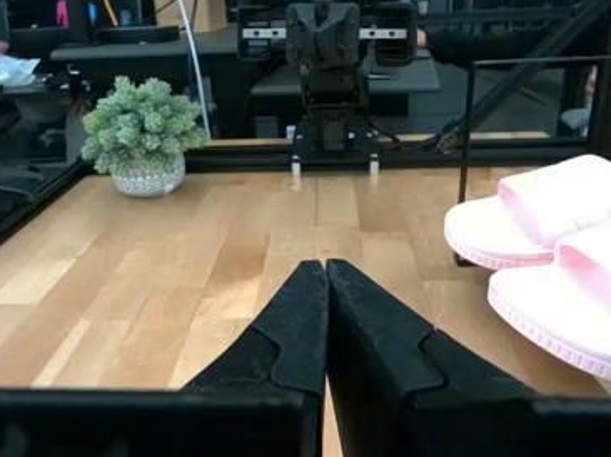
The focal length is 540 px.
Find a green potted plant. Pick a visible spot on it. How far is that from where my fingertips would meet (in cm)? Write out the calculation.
Where the fingertips would meet: pixel (325, 284), depth ≈ 11.0 cm
Green potted plant: pixel (142, 127), depth ≈ 63.2 cm
Ahead = object depth − fingertip depth = 63.2 − 11.0 = 52.2 cm
Right of the fingertips ≈ -16.5 cm
Down from the fingertips ≈ -9.2 cm
Total distance = √(ahead² + right² + down²) = √(52.2² + (-16.5)² + (-9.2)²) = 55.5 cm
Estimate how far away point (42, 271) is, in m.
0.522
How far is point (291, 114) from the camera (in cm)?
105.8
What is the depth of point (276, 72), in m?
1.089
